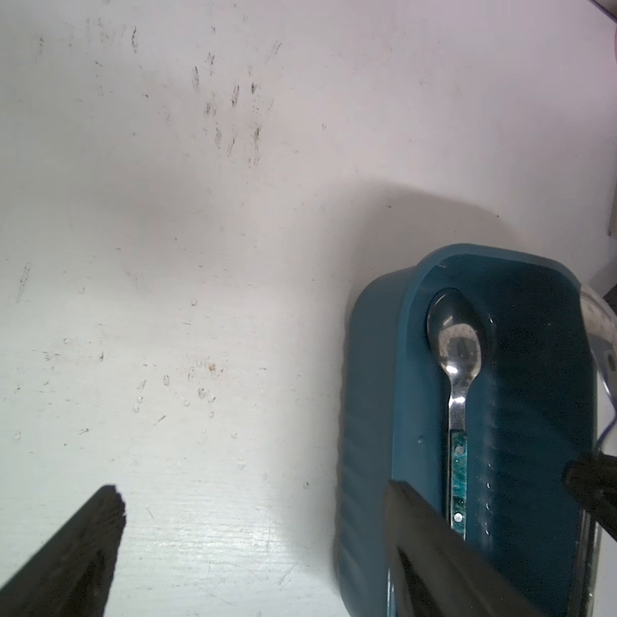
Estimate how far the teal handle @ (456, 438) sits to the left or right of the gripper tips. [cm] Answer: 14.5 cm right
How far ahead along the tool axis is the spoon @ (456, 337) from the TCP (cm)? Answer: 15.2 cm
Is the spoon @ (456, 337) on the gripper's right or left side? Answer: right
Would the gripper still be short of the teal handle @ (456, 438) after advancing 8 cm in the direction it points? (Y/N) Answer: Y
